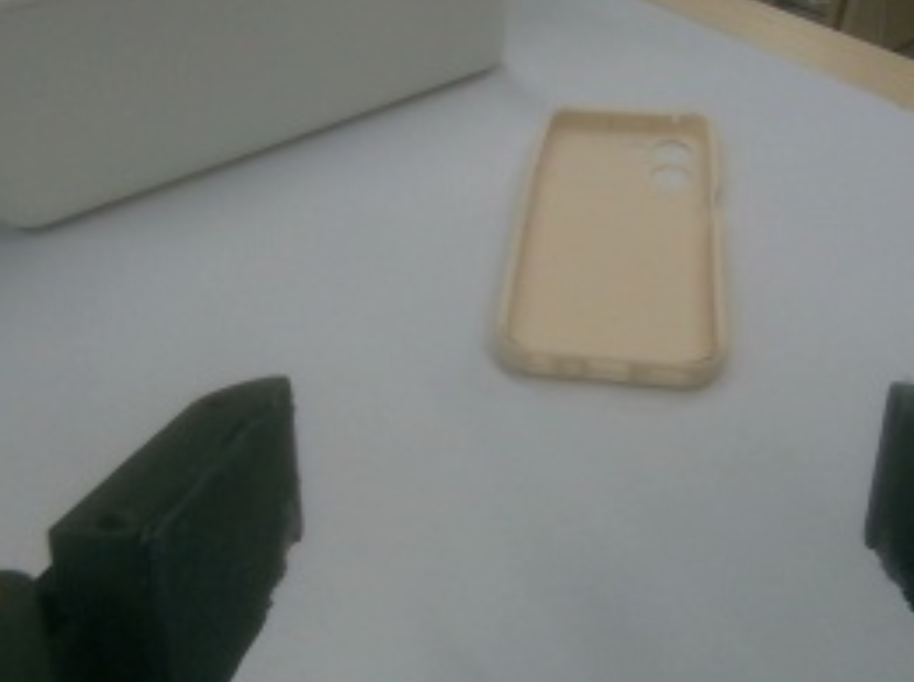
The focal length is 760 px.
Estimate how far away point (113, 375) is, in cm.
27.1
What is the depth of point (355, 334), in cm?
28.3
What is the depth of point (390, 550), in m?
0.222
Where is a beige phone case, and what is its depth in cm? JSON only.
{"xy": [614, 285], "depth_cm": 29.7}
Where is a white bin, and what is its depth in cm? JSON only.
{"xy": [99, 68], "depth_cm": 29.7}
